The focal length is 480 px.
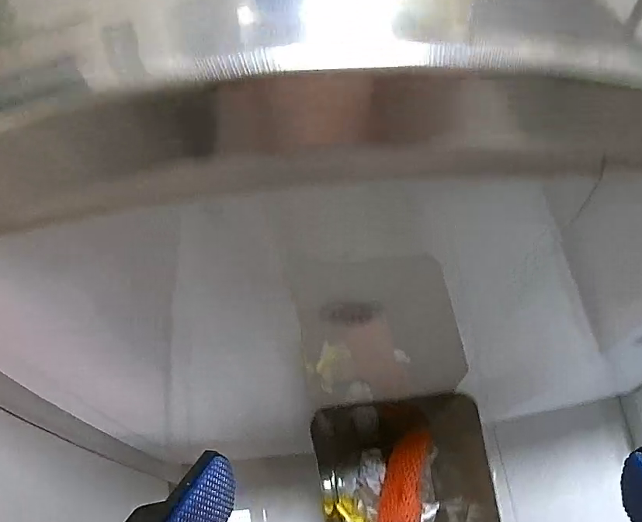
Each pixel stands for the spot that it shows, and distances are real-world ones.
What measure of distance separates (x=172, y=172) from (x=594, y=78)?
6.03 inches

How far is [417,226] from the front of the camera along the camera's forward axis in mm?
244

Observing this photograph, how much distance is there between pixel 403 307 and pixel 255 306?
104mm

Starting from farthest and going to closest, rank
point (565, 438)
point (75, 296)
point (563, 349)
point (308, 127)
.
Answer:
point (565, 438)
point (563, 349)
point (75, 296)
point (308, 127)

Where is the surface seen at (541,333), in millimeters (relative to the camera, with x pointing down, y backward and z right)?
(68, -418, 210)

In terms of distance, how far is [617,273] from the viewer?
31.9 cm

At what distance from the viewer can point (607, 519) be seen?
0.729m

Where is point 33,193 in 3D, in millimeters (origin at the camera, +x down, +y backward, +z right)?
(-30, -164, -116)

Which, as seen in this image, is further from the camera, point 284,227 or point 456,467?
point 456,467

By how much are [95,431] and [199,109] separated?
517 millimetres

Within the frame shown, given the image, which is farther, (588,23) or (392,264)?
(392,264)

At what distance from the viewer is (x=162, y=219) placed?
211 millimetres

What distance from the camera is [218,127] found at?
14.8cm

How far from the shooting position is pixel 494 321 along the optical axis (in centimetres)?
37.6

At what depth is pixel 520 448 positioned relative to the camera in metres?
0.823

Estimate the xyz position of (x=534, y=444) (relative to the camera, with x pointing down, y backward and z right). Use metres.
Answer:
(0.363, -0.825, 0.415)

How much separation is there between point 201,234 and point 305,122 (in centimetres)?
9.7

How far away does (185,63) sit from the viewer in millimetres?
140

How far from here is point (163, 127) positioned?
0.480 ft

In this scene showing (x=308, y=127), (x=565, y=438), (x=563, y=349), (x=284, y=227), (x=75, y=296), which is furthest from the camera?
(x=565, y=438)

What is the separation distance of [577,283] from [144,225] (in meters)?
0.303

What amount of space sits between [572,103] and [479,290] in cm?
19.3

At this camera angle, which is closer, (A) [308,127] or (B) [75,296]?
(A) [308,127]
